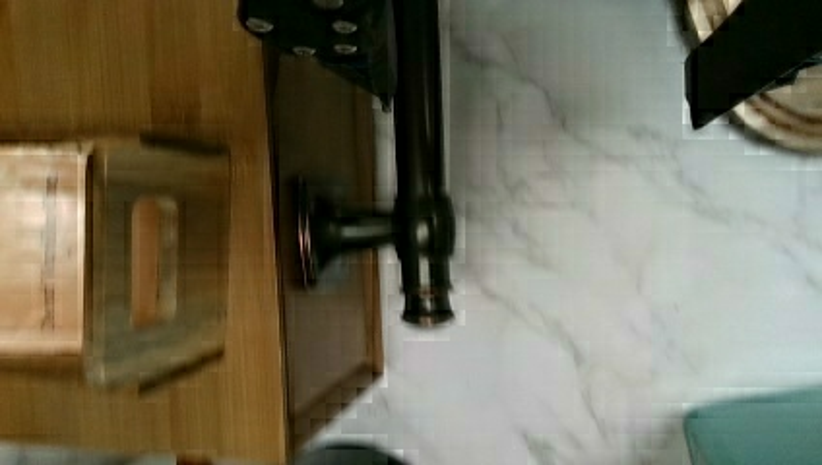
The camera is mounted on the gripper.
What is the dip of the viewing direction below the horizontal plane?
About 74°
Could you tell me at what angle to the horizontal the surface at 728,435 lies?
About 83°
